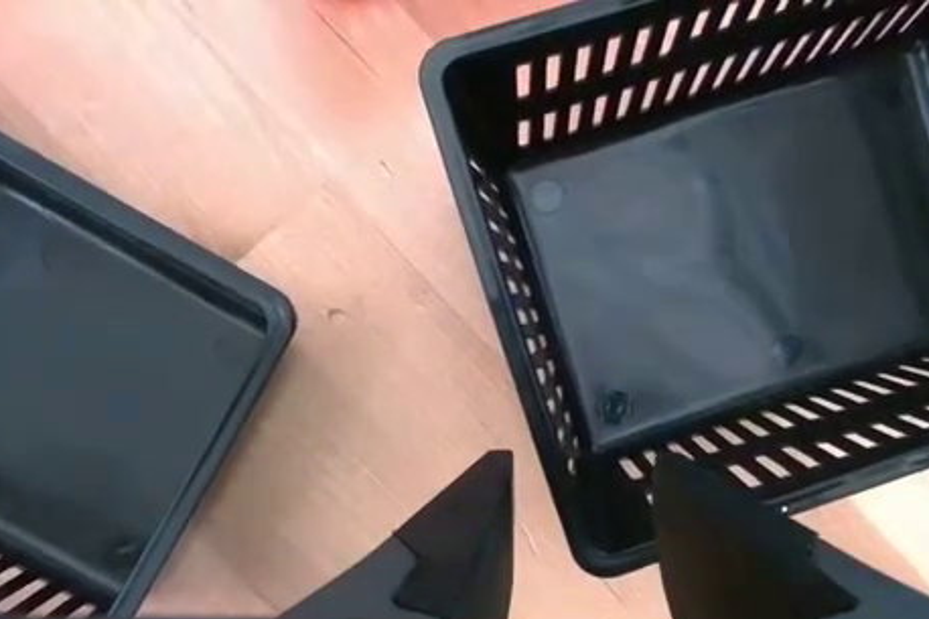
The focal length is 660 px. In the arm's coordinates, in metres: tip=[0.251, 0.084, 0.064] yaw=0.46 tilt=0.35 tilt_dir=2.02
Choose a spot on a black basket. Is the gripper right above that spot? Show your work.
Black basket: pixel (820, 205)
Spot straight below the gripper: (583, 462)
Offset right in the picture ~ 0.071 m
Offset up in the picture ~ 0.063 m
Picture right, in the arm's axes = (cos(yaw), sin(yaw)) = (cos(0.46), sin(0.46)) = (0.896, 0.444)
Picture up, in the arm's axes = (-sin(yaw), cos(yaw)) = (-0.444, 0.896)
Move = offset right * picture right + offset up * picture up = 0.071 * (0.896, 0.444) + 0.063 * (-0.444, 0.896) = (0.036, 0.088) m
New position = tip + move = (0.251, 0.084) + (0.036, 0.088) = (0.287, 0.172) m
Length of the move = sqrt(0.036**2 + 0.088**2) = 0.095 m
Lined up (within 0.02 m)? 0.095 >= 0.02, so no
